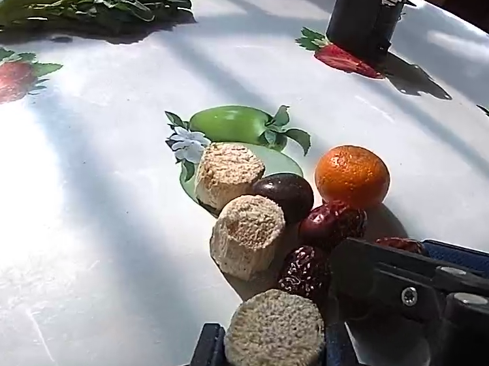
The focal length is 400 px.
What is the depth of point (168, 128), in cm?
19.4
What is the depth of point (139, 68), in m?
0.230
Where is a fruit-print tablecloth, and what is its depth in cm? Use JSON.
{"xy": [14, 195], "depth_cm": 14.7}
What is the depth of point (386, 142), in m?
0.229
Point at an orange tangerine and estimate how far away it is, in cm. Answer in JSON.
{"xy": [352, 175], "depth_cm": 16.4}
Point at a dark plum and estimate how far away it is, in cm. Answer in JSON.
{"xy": [284, 195], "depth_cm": 15.3}
